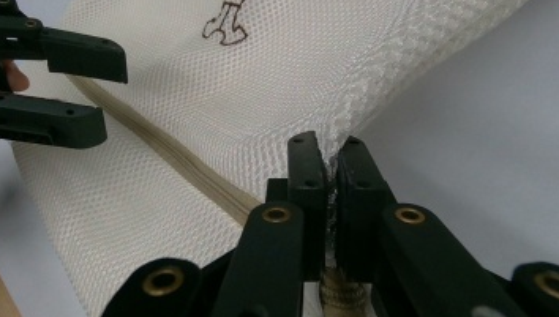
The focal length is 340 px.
I want to know how far the spot at x=266, y=212 is from the spot at x=221, y=190. Use meters.
0.099 metres.
For this image, determine the depth of the spot at x=248, y=10. Use meters.
0.229 metres.
between the spot at x=40, y=314 and the spot at x=258, y=215 which is further from camera
The spot at x=40, y=314.
